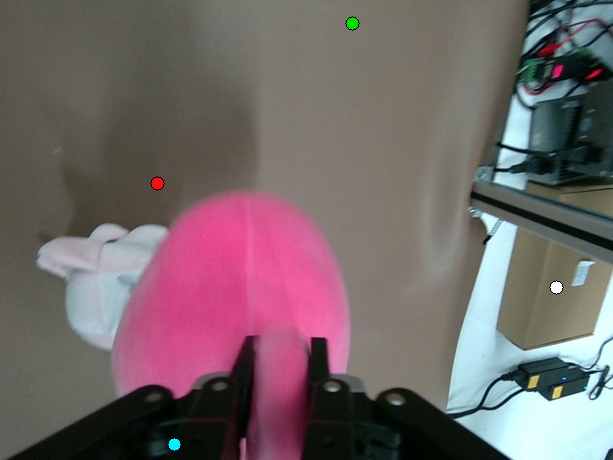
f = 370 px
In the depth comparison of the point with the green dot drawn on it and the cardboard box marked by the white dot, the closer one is the point with the green dot drawn on it.
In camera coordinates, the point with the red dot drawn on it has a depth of 17 inches.
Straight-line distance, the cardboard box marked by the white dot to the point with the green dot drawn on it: 21 inches.
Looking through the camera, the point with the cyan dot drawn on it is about 3 inches away.
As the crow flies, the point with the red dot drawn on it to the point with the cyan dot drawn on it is 16 inches.
